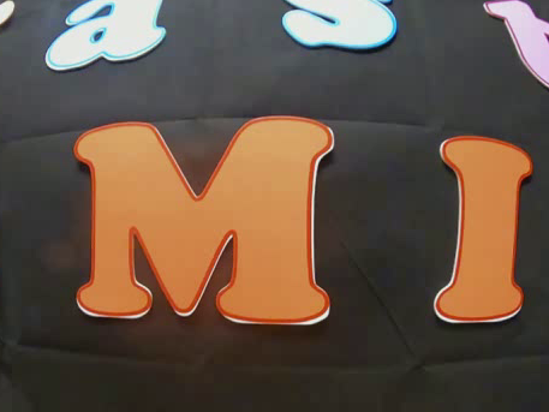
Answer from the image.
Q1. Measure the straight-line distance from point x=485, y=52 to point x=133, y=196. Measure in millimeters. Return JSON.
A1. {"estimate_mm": 619}

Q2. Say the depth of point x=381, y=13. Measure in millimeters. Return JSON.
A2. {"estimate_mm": 550}

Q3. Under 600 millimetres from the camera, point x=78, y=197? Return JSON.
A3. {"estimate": true}

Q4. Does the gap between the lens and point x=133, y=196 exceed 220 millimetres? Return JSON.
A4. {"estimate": true}

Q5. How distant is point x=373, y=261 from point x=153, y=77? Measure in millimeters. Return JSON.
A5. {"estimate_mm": 439}

